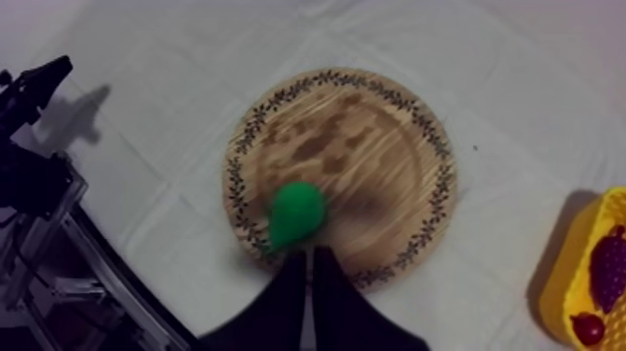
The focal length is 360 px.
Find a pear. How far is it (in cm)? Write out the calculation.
Position in the image: (297, 213)
Endpoints: (267, 216), (323, 222)
Apparent span = sqrt((323 - 267)**2 + (222 - 216)**2) = 56 px
Actual span ~ 6.6 cm
Depth = focal length * actual span / apparent span = 360 * 6.6 / 56 = 42.4 cm
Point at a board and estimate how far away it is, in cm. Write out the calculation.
Position in the image: (373, 149)
Endpoints: (228, 146), (455, 205)
Apparent span = sqrt((455 - 228)**2 + (205 - 146)**2) = 235 px
Actual span ~ 30.7 cm
Depth = focal length * actual span / apparent span = 360 * 30.7 / 235 = 47.0 cm
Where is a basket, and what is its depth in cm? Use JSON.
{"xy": [559, 281], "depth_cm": 36.6}
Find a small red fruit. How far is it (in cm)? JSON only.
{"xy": [587, 328], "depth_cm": 37.6}
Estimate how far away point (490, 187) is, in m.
0.45
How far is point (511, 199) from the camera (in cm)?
44.9
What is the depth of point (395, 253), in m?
0.43
